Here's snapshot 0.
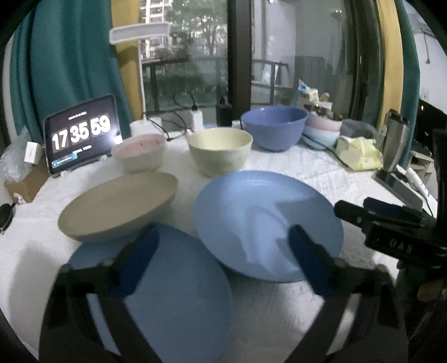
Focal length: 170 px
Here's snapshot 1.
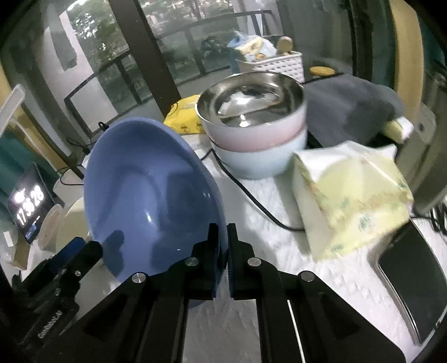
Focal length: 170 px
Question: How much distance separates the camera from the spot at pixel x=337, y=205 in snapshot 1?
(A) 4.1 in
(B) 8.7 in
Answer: A

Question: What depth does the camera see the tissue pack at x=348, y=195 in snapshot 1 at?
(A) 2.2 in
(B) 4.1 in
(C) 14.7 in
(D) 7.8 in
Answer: B

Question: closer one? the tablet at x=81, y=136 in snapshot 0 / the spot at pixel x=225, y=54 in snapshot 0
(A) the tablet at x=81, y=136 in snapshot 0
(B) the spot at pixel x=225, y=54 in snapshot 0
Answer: A

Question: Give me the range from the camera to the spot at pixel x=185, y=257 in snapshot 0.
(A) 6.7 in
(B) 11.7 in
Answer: A

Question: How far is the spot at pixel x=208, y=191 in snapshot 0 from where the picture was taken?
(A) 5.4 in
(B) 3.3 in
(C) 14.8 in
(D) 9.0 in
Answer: D

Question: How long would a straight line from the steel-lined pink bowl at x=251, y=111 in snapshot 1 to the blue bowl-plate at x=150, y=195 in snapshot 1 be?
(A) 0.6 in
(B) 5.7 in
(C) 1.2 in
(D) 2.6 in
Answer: B

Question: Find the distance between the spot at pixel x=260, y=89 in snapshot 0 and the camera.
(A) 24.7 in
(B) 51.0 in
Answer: A

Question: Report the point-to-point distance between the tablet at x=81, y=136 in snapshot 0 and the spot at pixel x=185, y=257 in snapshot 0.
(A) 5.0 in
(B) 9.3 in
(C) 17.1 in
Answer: C

